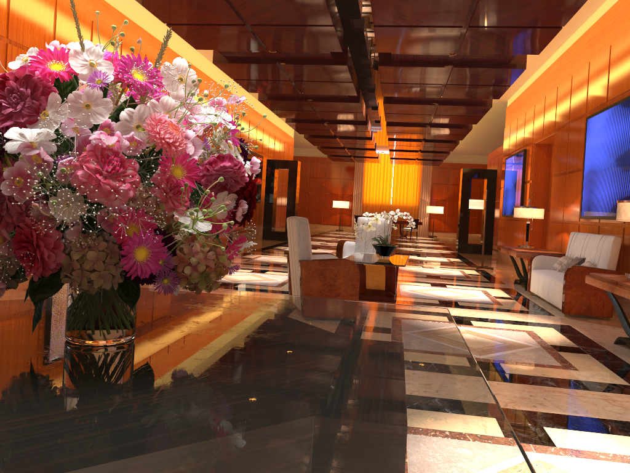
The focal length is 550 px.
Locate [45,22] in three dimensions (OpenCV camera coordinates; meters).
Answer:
(-3.20, -2.28, 6.47)

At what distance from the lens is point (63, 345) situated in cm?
110

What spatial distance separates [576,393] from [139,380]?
3245mm

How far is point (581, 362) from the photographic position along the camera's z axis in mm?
4156

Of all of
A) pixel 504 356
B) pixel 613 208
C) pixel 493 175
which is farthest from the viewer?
pixel 493 175

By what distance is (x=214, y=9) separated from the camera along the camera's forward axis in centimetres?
631

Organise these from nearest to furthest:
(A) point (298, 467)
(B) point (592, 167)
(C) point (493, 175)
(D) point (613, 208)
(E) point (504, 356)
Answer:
(A) point (298, 467), (E) point (504, 356), (D) point (613, 208), (B) point (592, 167), (C) point (493, 175)

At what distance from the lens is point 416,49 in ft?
24.2

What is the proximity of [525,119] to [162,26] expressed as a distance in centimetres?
775

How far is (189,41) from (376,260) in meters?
4.07

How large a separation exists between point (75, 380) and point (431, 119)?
41.2 ft

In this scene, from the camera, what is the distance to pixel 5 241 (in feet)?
3.20

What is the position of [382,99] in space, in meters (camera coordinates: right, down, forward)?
(1.86, -3.17, 15.03)

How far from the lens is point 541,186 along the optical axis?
11101 millimetres

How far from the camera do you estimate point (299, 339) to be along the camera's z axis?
4.16 ft

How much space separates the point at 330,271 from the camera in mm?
5005

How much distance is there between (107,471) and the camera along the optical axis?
23.9 inches

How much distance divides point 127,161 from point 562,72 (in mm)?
9925

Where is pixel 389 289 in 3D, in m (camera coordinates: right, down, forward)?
(0.90, 0.90, 6.54)

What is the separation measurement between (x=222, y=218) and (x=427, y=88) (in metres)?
9.07

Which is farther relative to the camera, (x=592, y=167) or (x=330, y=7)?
(x=592, y=167)

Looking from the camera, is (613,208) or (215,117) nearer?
(215,117)

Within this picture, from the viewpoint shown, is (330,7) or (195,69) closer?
(330,7)
